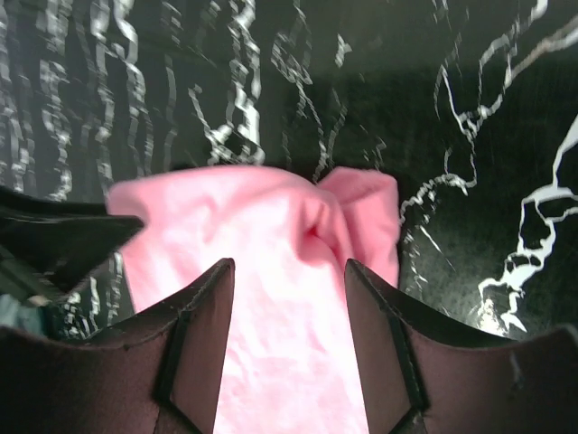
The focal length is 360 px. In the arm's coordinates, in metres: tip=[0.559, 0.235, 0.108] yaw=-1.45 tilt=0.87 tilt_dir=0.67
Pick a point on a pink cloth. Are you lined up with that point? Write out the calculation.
Pink cloth: pixel (290, 231)
Where the gripper would land, going straight down: (348, 239)
Error right in the image ≈ -0.025 m
Error up in the image ≈ 0.006 m
Image right, in the arm's axes = (cos(yaw), sin(yaw)) = (cos(-1.45), sin(-1.45)) = (0.121, -0.993)
Image up, in the arm's axes = (-sin(yaw), cos(yaw)) = (0.993, 0.121)
Move = error right · image right + error up · image up = -0.025 · (0.121, -0.993) + 0.006 · (0.993, 0.121) = (0.003, 0.026) m
Goal = tip + move = (0.559, 0.235) + (0.003, 0.026) = (0.562, 0.261) m
Length of the move = √(0.003² + 0.026²) = 0.026 m
Lined up (within 0.02 m)? 0.026 ≥ 0.02, so no
